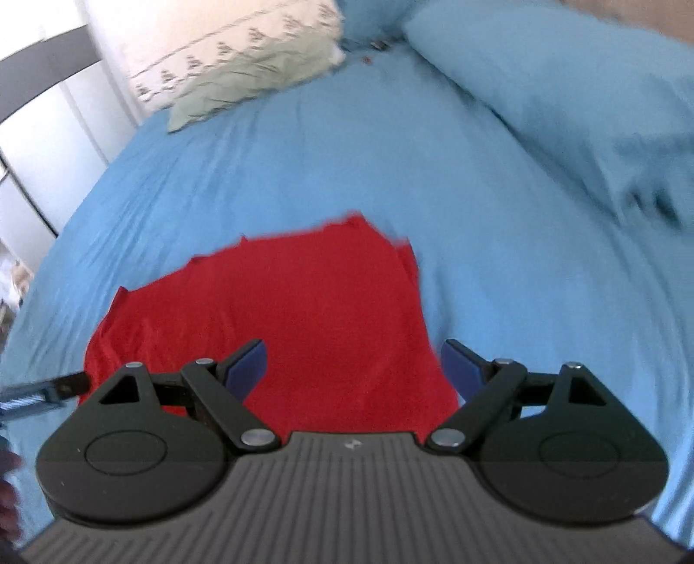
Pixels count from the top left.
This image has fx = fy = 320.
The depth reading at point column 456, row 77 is 54.6 centimeters.
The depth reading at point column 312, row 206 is 44.6 centimeters.
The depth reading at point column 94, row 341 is 35.4 centimeters.
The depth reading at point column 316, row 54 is 83.4 centimeters.
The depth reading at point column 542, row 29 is 32.1 centimeters.
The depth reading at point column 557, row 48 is 29.3 centimeters.
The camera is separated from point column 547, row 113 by 31.9 centimeters.
